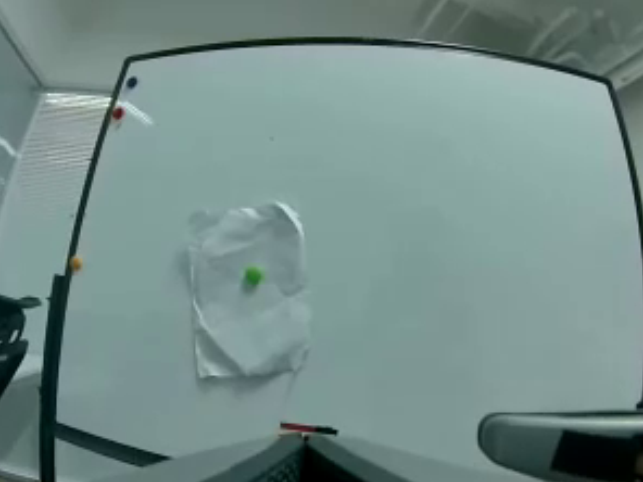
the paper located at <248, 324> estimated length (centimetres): 29.5
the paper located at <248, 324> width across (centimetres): 20.1
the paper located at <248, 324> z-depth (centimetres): 54.4
